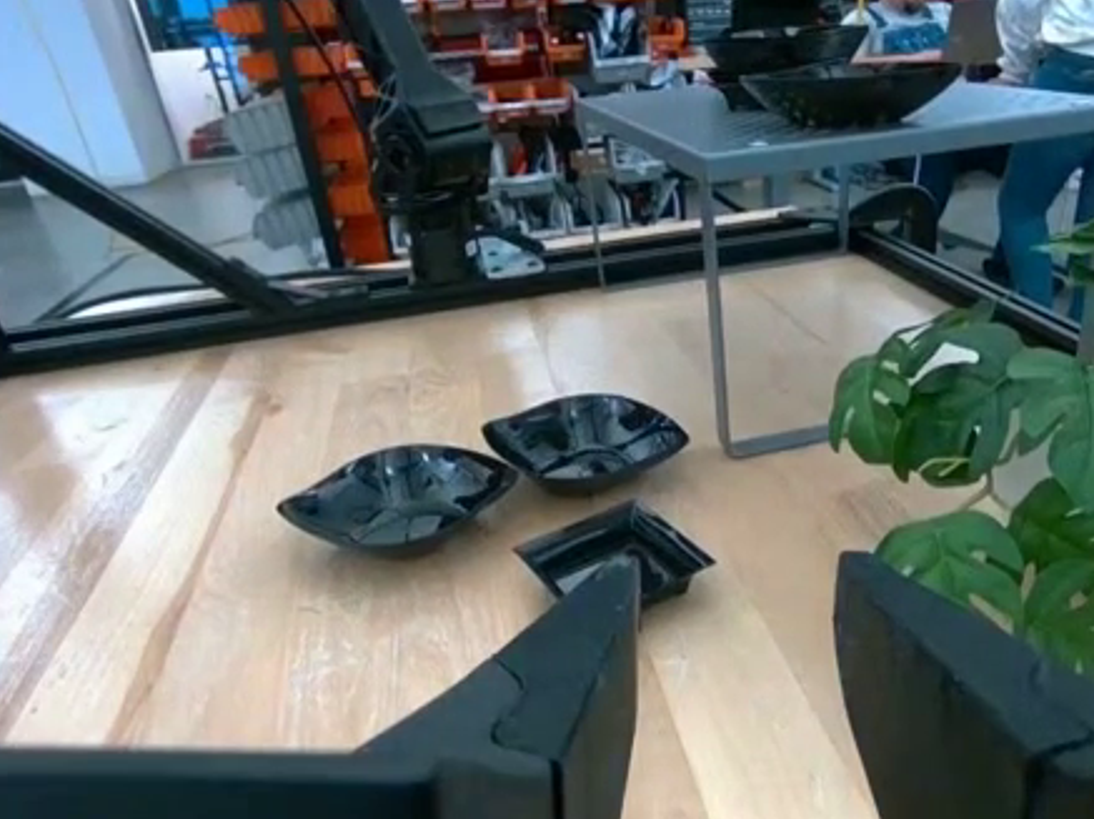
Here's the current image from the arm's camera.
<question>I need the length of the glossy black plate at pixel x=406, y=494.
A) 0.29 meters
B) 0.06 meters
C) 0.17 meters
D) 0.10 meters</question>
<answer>D) 0.10 meters</answer>
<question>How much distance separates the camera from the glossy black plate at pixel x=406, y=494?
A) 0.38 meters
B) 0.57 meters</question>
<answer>A) 0.38 meters</answer>
